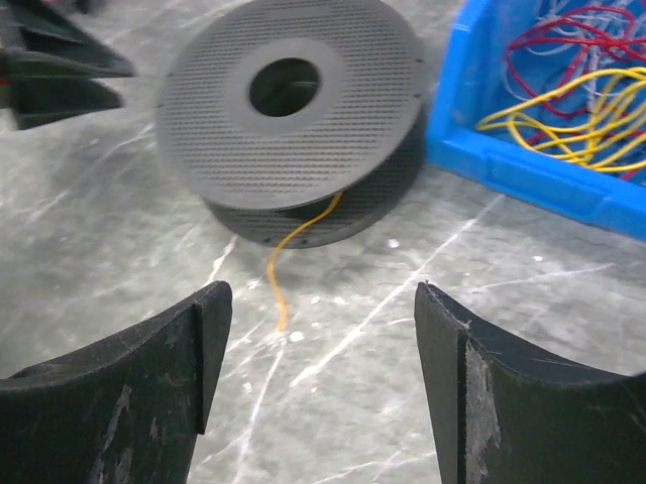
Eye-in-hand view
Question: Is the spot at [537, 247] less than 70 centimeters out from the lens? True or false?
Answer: True

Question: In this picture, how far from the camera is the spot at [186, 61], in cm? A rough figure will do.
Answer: Around 34 centimeters

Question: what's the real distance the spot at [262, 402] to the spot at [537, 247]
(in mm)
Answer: Around 213 millimeters

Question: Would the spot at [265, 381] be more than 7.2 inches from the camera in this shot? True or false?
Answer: True

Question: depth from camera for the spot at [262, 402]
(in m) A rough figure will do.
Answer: Around 0.29 meters

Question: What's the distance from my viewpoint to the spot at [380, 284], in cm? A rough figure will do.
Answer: Around 31 centimeters

